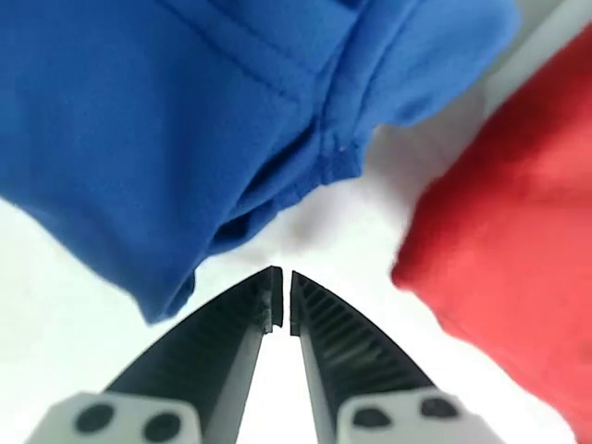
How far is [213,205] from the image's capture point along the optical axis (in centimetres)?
10.5

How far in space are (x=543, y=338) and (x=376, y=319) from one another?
0.050 metres

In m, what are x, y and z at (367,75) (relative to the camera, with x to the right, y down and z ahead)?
(0.014, -0.033, 0.094)

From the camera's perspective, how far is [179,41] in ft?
0.327

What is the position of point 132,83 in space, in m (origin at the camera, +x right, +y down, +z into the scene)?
(-0.043, -0.034, 0.104)

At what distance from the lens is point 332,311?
10.9 centimetres

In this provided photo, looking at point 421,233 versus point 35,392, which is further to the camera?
point 35,392

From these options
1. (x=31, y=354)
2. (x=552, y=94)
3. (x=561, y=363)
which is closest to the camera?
(x=552, y=94)

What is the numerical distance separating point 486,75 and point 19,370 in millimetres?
167

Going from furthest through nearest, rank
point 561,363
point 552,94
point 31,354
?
1. point 31,354
2. point 561,363
3. point 552,94

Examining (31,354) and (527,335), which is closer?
(527,335)

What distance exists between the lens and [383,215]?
0.126m

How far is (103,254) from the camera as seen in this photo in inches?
4.52

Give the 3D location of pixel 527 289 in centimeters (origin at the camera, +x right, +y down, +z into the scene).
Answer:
(5.0, 1.5, 9.5)

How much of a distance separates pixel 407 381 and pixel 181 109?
0.081m

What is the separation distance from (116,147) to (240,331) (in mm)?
57

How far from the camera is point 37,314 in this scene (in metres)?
0.128

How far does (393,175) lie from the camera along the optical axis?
122 mm

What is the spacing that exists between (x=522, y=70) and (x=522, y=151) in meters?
0.028

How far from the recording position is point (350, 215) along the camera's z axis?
12.5 cm

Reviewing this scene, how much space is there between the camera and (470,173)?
9.4cm

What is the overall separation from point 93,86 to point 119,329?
0.074 meters

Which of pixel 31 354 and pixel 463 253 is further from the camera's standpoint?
pixel 31 354
